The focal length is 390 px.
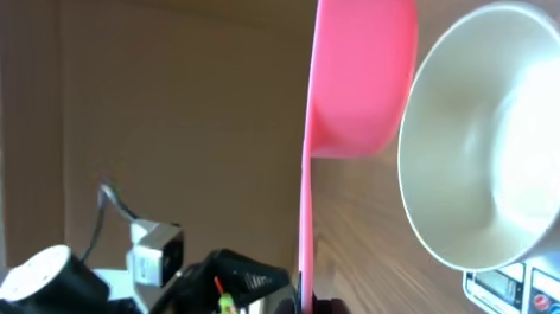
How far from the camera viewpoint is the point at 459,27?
0.255 m

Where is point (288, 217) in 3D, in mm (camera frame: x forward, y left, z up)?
(1077, -27, -171)

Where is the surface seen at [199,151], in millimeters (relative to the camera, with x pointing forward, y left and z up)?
(1018, 204, 14)

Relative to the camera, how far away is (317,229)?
34.65 inches

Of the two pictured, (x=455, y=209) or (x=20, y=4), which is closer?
(x=455, y=209)

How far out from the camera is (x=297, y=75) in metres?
1.013

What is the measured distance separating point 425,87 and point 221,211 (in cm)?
81.8

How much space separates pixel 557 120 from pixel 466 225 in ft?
0.320

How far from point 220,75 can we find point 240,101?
0.080 m

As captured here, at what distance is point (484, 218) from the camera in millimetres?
285

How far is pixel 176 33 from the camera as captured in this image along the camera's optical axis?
0.967 m

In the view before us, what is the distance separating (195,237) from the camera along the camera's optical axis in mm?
1054

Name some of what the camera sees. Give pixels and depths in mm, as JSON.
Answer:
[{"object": "bowl", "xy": [496, 141], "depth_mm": 293}, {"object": "scoop", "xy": [352, 70], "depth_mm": 113}]

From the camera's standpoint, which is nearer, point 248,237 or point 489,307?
point 489,307

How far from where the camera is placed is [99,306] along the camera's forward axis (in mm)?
352

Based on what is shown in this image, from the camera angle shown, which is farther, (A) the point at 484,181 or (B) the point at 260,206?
(B) the point at 260,206

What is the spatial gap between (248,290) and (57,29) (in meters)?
0.842

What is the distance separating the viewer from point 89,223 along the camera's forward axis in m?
1.019
